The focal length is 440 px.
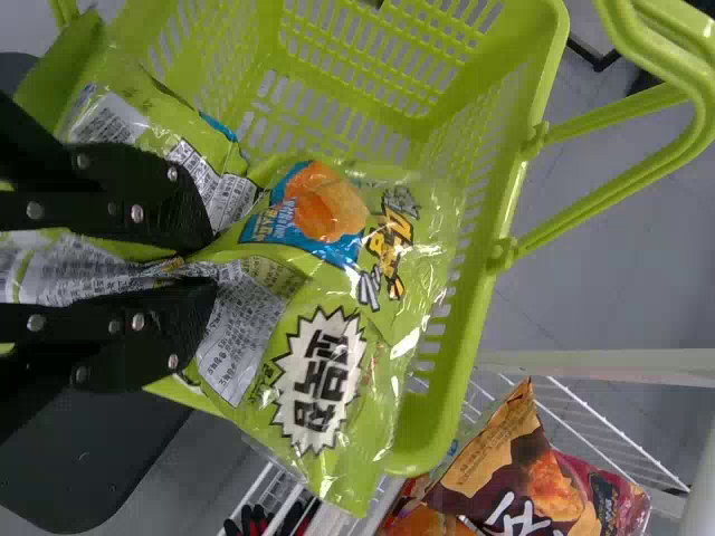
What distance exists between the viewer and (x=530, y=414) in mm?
398

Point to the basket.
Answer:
[516, 197]

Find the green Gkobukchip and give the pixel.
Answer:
[314, 335]
